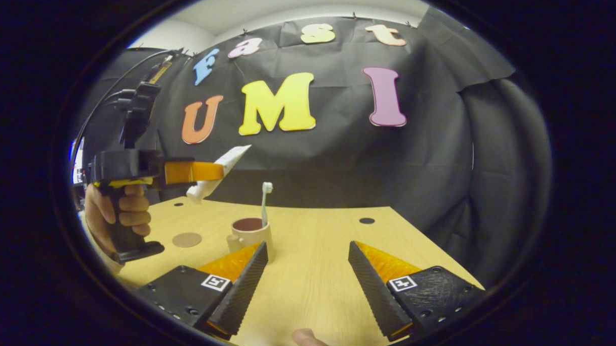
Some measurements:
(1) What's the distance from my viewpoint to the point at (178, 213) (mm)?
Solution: 510 mm
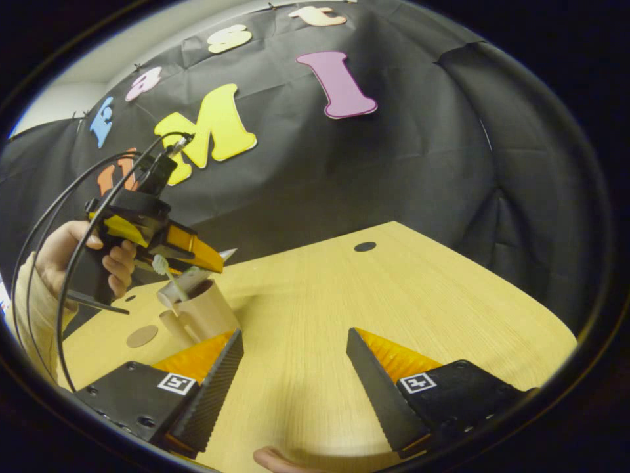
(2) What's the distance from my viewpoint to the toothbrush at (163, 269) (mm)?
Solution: 193 mm
